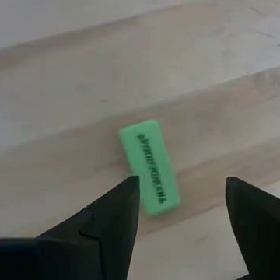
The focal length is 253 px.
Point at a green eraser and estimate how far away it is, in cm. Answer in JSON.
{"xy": [151, 166], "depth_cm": 14.3}
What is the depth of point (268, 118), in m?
0.161
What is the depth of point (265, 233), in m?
0.073
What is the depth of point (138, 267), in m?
0.165
